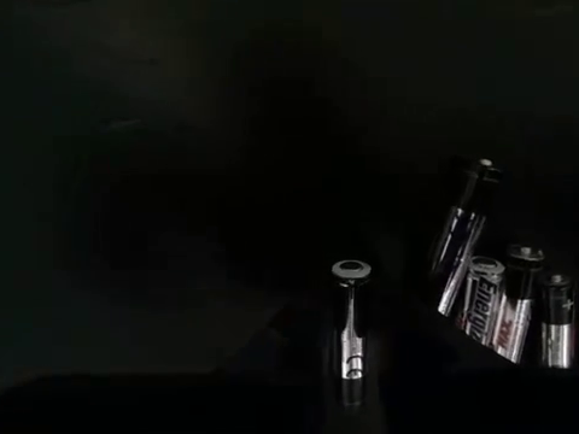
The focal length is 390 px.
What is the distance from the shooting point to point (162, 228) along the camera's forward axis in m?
0.100

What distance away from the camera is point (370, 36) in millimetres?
87

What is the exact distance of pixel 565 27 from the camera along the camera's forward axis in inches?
3.47

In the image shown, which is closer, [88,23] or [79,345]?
[88,23]

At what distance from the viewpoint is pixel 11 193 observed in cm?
9.5

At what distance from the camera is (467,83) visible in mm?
91

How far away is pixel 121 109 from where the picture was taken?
0.090m

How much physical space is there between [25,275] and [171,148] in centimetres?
5.1

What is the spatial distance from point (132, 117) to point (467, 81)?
78 millimetres

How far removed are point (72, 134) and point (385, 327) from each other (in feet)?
0.269

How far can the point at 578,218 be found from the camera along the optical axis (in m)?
0.103

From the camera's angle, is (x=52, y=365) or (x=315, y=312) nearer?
(x=315, y=312)

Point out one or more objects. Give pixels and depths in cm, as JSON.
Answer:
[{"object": "silvery-black battery", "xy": [349, 316], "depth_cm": 9.3}]

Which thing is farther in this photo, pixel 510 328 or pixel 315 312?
pixel 510 328

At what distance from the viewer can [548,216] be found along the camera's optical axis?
0.337 ft

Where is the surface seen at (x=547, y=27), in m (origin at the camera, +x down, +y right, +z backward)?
(-0.044, 0.060, -0.088)

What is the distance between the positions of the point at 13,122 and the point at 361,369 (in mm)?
99

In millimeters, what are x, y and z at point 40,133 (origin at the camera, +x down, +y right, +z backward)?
(-19, -56, -91)
